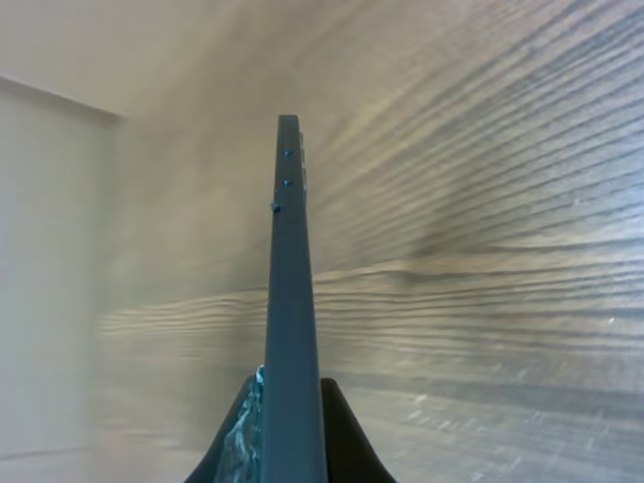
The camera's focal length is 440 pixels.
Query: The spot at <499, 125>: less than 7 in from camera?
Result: no
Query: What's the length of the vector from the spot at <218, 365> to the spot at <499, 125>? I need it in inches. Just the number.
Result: 13.4
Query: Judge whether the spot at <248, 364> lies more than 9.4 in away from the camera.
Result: yes
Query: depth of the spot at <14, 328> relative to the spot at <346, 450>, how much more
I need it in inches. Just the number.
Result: 25.8
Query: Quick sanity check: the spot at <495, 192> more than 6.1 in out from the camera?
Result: yes
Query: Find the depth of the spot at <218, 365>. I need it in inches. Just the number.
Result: 17.3
